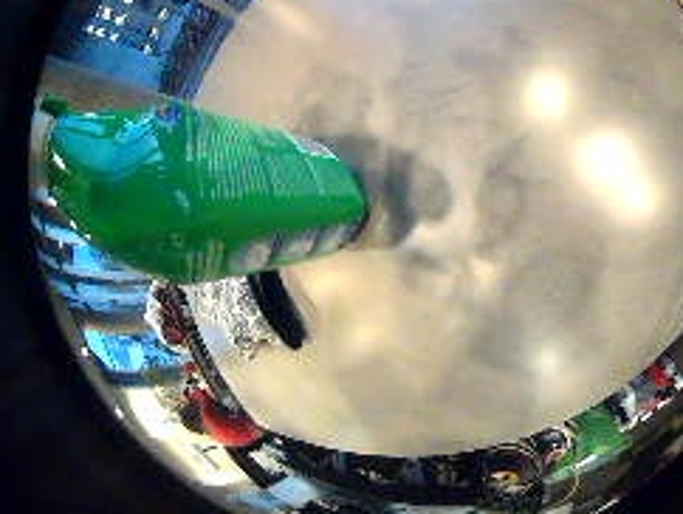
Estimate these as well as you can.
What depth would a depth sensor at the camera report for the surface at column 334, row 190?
From the lens, the surface at column 334, row 190 is about 13.2 centimeters away.
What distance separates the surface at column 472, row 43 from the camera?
The distance between the lens and the surface at column 472, row 43 is 7.8 centimeters.
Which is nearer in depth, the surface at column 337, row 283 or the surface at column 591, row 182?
Weighing the surface at column 337, row 283 against the surface at column 591, row 182 for camera distance, the nearer is the surface at column 591, row 182.
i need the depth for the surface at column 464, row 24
The distance from the camera to the surface at column 464, row 24 comes out to 7.5 centimeters.
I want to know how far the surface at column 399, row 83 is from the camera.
The surface at column 399, row 83 lies at roughly 12.4 centimeters from the camera.
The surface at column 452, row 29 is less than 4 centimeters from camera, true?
No.
